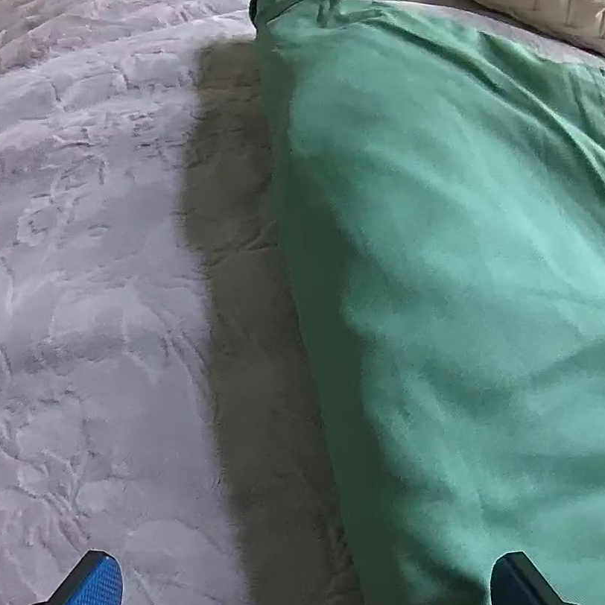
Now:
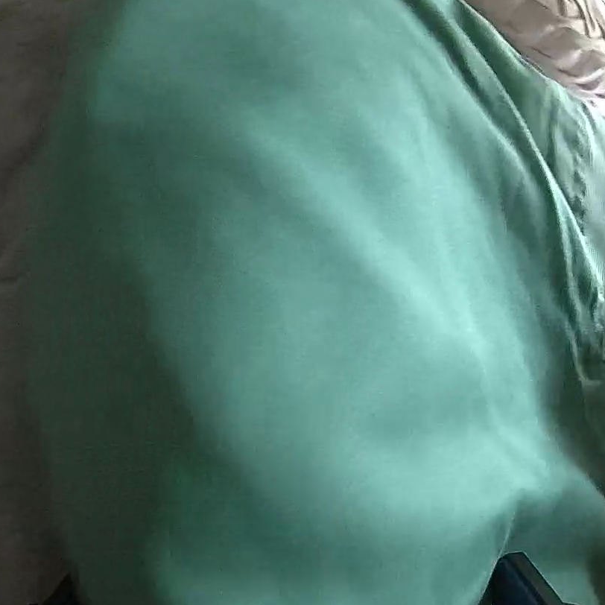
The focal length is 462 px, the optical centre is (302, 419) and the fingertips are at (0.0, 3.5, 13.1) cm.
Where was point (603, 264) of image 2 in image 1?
out of view
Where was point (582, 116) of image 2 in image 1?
[603, 79]
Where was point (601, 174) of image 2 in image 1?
out of view
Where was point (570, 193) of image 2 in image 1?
out of view
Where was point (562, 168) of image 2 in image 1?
[595, 122]
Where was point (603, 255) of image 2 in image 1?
out of view
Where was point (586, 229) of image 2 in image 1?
out of view
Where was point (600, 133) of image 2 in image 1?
out of view
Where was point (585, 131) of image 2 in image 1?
out of view
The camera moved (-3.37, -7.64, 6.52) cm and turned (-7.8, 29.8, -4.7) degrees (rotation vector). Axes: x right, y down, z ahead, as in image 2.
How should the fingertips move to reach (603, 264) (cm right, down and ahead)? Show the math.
Same point in image 1: out of view, so can't triangulate
Estimated depth ~ 15.9 cm
Right of the camera ~ 12.9 cm
Down from the camera ~ -6.6 cm
From the fingertips = (right, down, depth) - fingertips = (12.9, -6.6, 15.9) - (0.0, 3.5, 13.1) = (12.9, -10.1, 2.8) cm
Between the fingers? no
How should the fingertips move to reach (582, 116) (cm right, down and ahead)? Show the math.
Same point in image 1: (603, 79)
Lens distortion: too large to triangulate
Estimated depth ~ 14.3 cm
Right of the camera ~ 12.4 cm
Down from the camera ~ -13.4 cm
From the fingertips = (right, down, depth) - fingertips = (12.4, -13.4, 14.3) - (0.0, 3.5, 13.1) = (12.4, -16.9, 1.2) cm
Between the fingers? no
